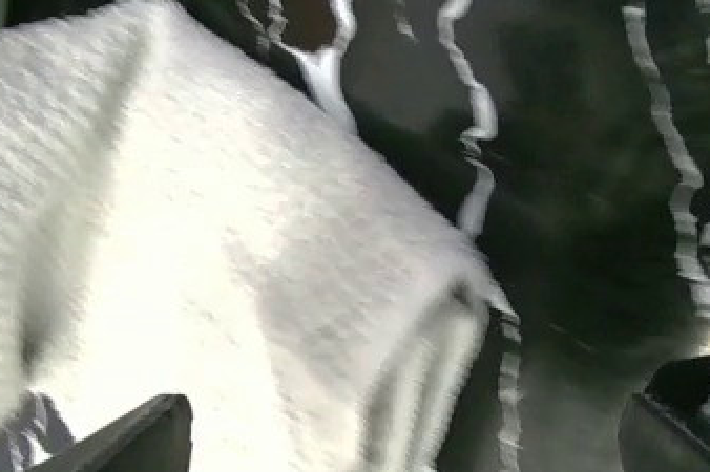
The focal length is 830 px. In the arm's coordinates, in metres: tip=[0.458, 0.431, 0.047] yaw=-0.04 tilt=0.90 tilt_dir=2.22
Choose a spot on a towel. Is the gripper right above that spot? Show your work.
Towel: pixel (91, 212)
Going straight down, the gripper lands at: (496, 377)
Error right in the image ≈ -0.100 m
Error up in the image ≈ 0.031 m
Image right, in the arm's axes = (cos(yaw), sin(yaw)) = (cos(-0.04), sin(-0.04)) = (0.999, -0.040)
Image up, in the arm's axes = (-sin(yaw), cos(yaw)) = (0.040, 0.999)
Move = error right · image right + error up · image up = -0.100 · (0.999, -0.040) + 0.031 · (0.040, 0.999) = (-0.099, 0.035) m
New position = tip + move = (0.458, 0.431) + (-0.099, 0.035) = (0.359, 0.466) m
Distance to move = √((-0.099)² + 0.035²) = 0.105 m
Lined up (within 0.02 m)? 0.105 ≥ 0.02, so no
